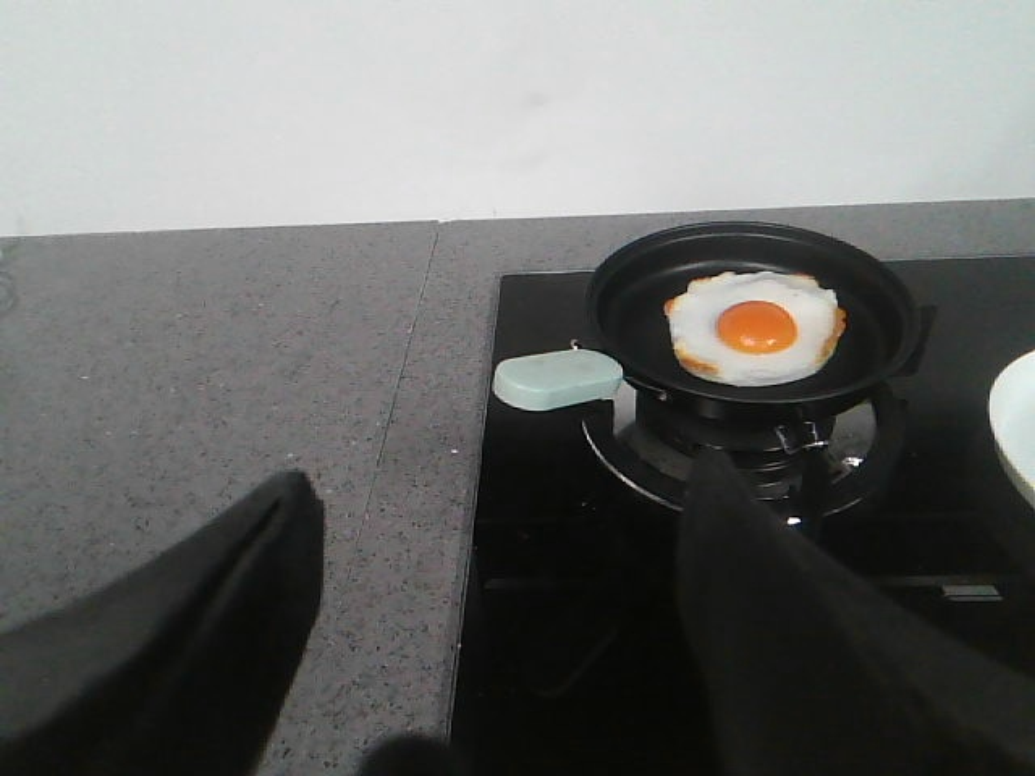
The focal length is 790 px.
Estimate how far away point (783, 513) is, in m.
0.396
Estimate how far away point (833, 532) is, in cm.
39.6
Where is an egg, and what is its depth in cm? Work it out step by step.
Location: (746, 330)
Edges: (670, 328), (843, 328)
Size in pixels = 843 − 670 = 173 px
Real size ≈ 8.8 cm
Distance from the camera = focal length × real size ÷ size in pixels = 790 × 8.8 ÷ 173 = 40.2 cm
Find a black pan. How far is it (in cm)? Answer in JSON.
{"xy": [652, 270], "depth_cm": 46.8}
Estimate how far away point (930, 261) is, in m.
0.597
